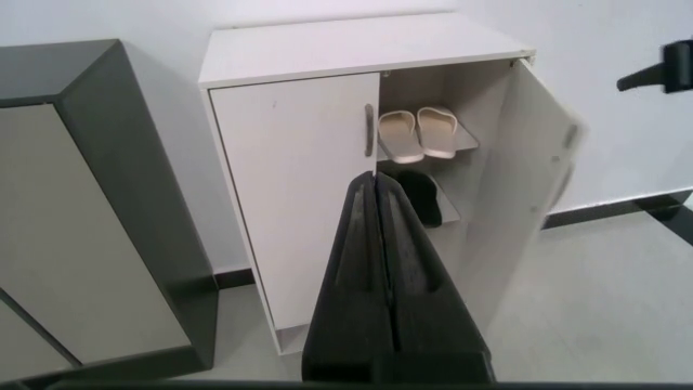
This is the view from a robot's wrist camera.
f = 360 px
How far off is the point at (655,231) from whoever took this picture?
122.2 centimeters
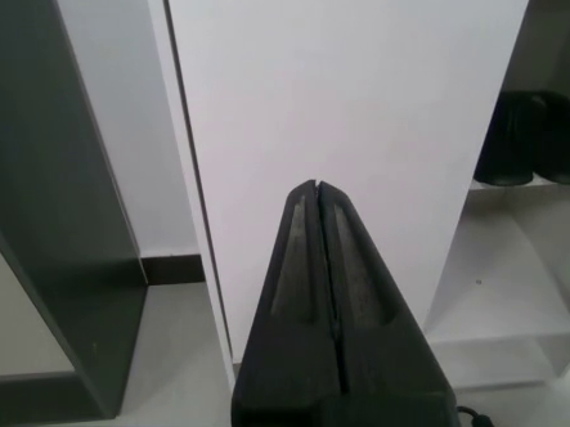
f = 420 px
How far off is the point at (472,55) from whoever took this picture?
29.6 centimeters
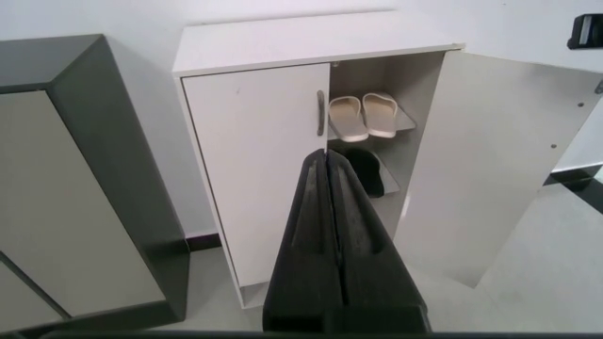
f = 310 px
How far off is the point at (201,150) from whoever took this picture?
54.0 centimeters
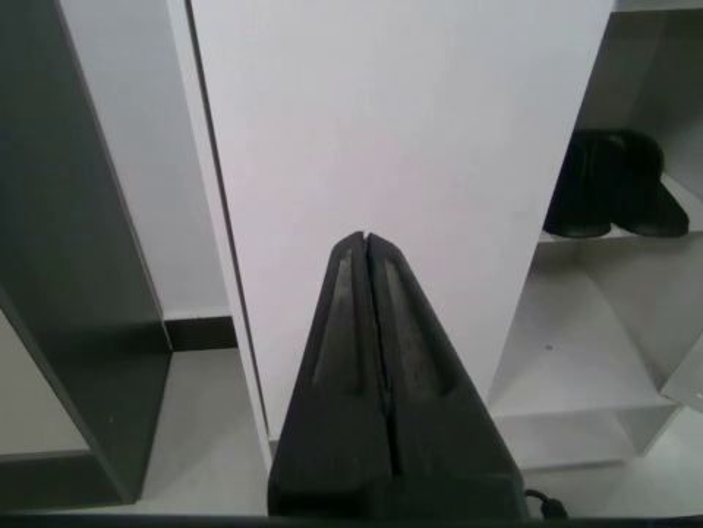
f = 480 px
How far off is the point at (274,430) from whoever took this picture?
49.3 centimeters
